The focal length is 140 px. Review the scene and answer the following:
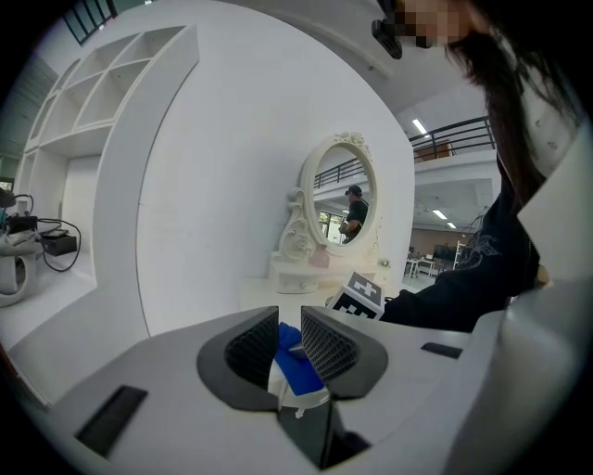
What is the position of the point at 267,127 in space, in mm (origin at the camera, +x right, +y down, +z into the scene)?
(-127, -516, 550)

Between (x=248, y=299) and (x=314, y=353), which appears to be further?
(x=248, y=299)

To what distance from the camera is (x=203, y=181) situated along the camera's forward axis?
497mm

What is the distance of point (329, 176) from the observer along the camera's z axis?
27.00 inches

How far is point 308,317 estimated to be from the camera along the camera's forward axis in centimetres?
9.7

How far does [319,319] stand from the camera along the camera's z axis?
86 mm

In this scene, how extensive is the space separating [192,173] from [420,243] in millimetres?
6971

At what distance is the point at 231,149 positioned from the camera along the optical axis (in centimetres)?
51.6

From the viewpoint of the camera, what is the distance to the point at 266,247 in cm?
62.5

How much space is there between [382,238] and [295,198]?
67.5 cm

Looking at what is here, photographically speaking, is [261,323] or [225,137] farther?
[225,137]

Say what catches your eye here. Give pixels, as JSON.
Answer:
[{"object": "dark sleeve", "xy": [463, 288]}, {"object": "cloth", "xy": [296, 367]}, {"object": "mirror", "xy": [346, 199]}]

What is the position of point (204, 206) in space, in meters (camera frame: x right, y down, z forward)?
(-0.372, -0.128, 0.512)

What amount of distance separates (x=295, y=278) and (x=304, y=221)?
0.834ft

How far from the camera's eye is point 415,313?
0.14 meters

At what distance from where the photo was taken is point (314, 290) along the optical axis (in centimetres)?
55.4

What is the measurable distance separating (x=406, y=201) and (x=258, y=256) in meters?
1.24

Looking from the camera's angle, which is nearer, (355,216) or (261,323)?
(261,323)
